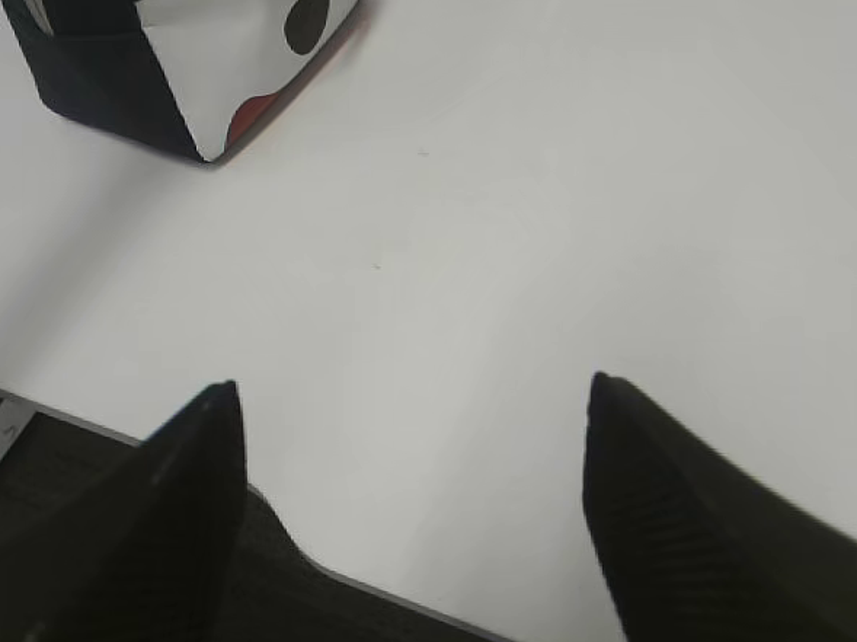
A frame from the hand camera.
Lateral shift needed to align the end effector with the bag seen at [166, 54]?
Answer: 13.4cm left.
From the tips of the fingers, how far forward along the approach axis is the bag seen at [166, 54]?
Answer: The bag seen at [166, 54] is 33.0cm ahead.
